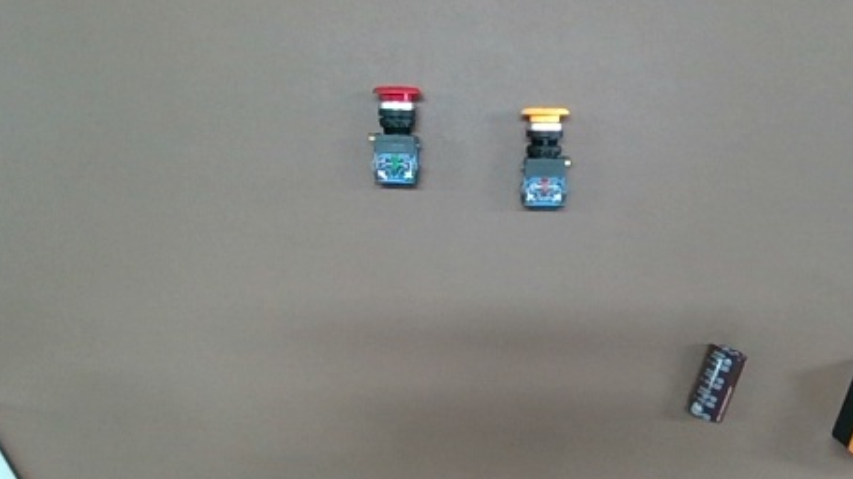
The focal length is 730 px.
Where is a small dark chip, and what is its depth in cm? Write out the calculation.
Location: (722, 369)
Endpoints: (702, 417), (729, 349)
Size in the image = sqrt((729 - 702)^2 + (417 - 349)^2) = 73 px
Physical size: about 6.1 cm
Distance = focal length * physical size / size in the image = 730 * 6.1 / 73 = 61.0 cm
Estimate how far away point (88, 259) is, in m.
0.615
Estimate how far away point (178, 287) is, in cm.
61.8
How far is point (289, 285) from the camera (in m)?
0.619
